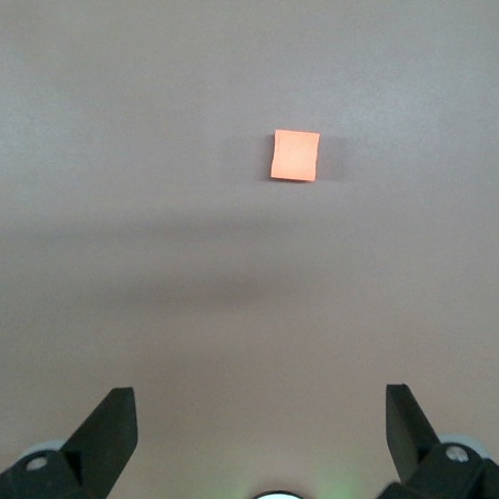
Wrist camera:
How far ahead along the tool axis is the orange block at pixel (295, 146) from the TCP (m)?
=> About 0.425 metres.
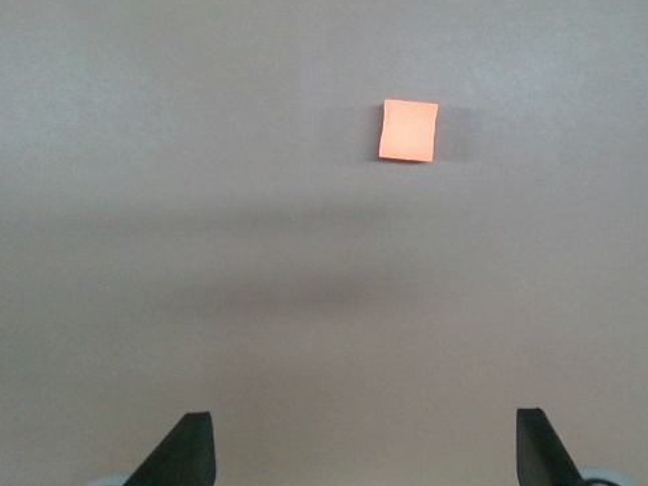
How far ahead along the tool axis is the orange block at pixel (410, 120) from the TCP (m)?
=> About 0.423 metres.
